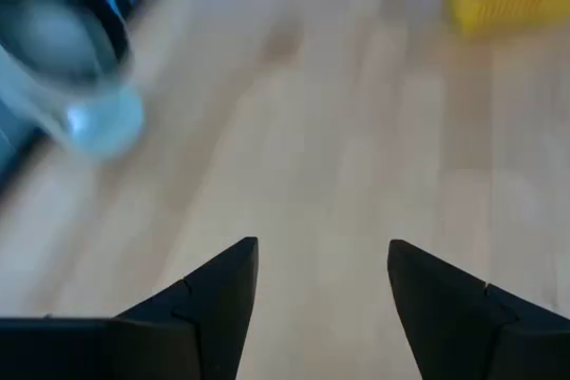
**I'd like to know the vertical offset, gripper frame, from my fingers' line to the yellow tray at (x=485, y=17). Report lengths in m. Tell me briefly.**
A correction of 0.113 m up.

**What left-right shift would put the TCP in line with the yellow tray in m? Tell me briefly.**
0.213 m to the right.

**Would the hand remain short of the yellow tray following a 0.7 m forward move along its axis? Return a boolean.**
false

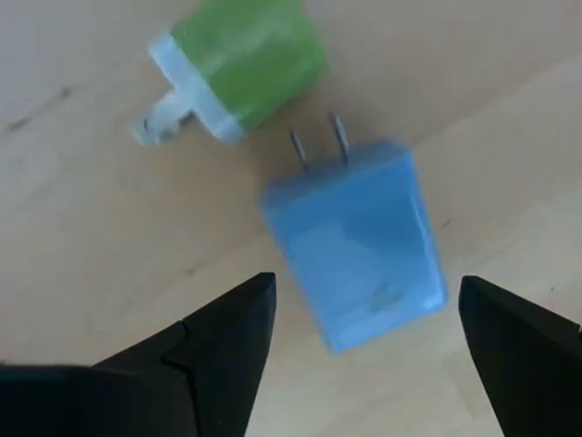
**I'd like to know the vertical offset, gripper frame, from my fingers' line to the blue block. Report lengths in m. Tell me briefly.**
A correction of 0.019 m up.

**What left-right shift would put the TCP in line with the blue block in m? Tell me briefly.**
0.006 m to the left.

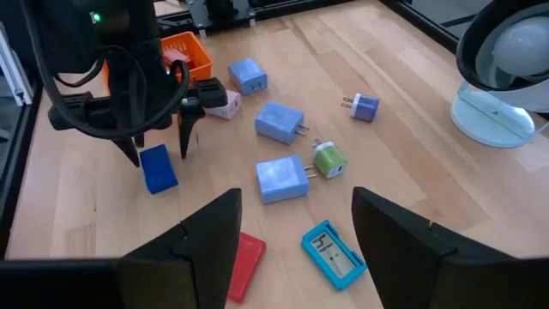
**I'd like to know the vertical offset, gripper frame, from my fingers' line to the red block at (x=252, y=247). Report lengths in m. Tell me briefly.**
A correction of 0.135 m down.

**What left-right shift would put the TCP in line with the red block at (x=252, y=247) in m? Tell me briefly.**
0.032 m to the left.

